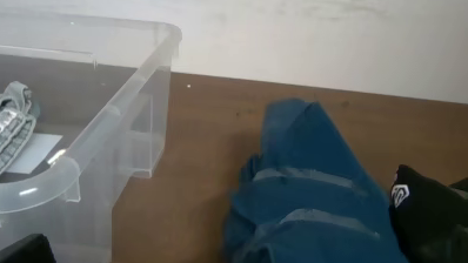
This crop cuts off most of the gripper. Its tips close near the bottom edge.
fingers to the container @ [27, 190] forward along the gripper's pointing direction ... 71 mm
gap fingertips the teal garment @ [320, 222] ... 164 mm
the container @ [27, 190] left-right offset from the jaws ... left 95 mm
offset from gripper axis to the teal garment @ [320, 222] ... right 54 mm / down 94 mm
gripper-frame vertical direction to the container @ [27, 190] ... down
